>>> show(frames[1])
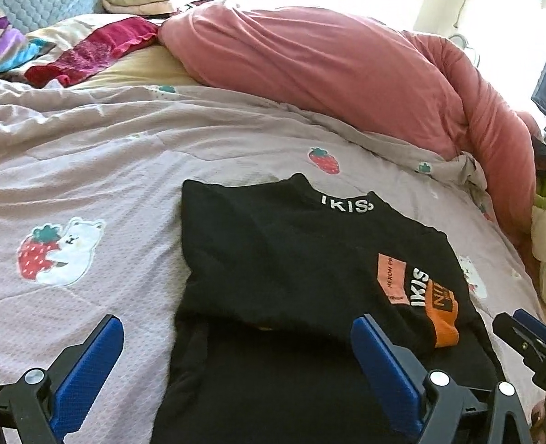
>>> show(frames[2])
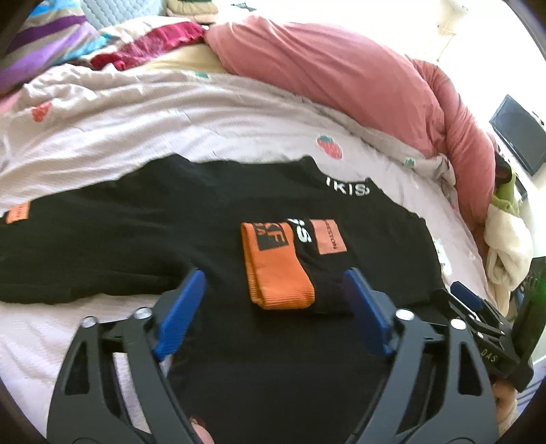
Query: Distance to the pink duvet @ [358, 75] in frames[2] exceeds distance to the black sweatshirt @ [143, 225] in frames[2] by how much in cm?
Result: 21.8
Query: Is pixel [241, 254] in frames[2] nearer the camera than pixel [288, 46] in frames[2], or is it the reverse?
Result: pixel [241, 254] in frames[2]
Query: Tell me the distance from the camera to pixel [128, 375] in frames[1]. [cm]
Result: 15.1
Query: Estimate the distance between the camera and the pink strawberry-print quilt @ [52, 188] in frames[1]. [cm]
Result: 25.2
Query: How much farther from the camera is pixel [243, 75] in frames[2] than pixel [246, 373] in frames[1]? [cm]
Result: 26.5
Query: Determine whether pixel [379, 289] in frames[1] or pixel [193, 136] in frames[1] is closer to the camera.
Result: pixel [379, 289] in frames[1]
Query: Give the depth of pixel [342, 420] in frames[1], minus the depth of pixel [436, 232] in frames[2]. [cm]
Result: -20.1
